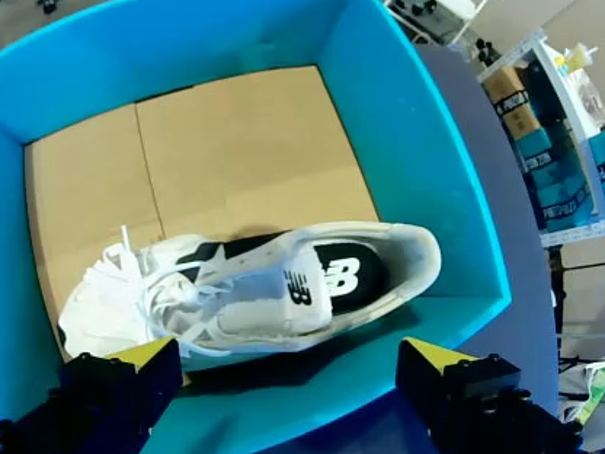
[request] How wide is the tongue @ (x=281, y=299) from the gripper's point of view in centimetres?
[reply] 4.1 centimeters
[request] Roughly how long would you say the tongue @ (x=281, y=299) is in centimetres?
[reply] 6.7 centimeters
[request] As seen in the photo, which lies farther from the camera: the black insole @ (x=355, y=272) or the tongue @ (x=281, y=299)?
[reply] The black insole
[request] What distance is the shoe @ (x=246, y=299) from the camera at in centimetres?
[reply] 17.9 centimeters
